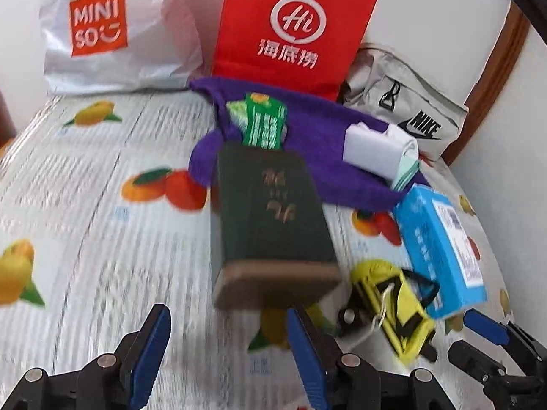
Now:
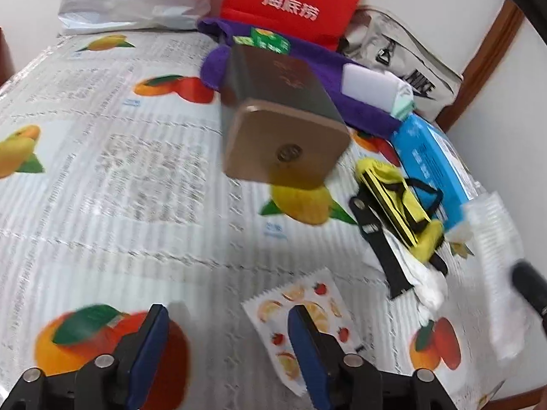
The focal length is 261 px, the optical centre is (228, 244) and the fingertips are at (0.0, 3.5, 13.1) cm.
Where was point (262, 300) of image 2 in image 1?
out of view
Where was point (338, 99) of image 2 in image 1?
[338, 179]
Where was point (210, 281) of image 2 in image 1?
out of view
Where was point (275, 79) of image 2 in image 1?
[264, 209]
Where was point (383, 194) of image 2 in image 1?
[375, 304]
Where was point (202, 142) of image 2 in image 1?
[193, 268]
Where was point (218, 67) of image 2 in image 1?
[207, 163]
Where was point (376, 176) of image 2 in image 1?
[371, 281]
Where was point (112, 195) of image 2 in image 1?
[112, 340]
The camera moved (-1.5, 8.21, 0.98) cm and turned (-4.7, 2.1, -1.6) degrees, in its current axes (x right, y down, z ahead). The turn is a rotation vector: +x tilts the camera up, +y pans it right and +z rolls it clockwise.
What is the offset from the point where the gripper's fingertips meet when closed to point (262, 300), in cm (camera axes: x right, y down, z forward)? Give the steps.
In image 1: out of view, so can't triangulate
Depth by eye ≈ 14.5 cm
Right of the camera = (x - centre x) * depth / focal length = (262 - 228) * 14.5 / 261 = 1.9 cm
Down from the camera = (y - centre y) * depth / focal length = (300 - 244) * 14.5 / 261 = 3.1 cm
From the fingertips = (right, down, depth) - fingertips = (1.9, 3.1, 14.5) - (0.0, 3.5, 13.1) = (1.9, -0.4, 1.4) cm
Between the fingers? maybe
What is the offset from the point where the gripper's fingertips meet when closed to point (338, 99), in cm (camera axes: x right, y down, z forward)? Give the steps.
In image 1: (338, 179)
Lens distortion: too large to triangulate
Depth by eye ≈ 23.7 cm
Right of the camera ≈ 12.2 cm
Down from the camera ≈ -16.0 cm
From the fingertips = (right, down, depth) - fingertips = (12.2, -16.0, 23.7) - (0.0, 3.5, 13.1) = (12.2, -19.5, 10.6) cm
Between the fingers? no
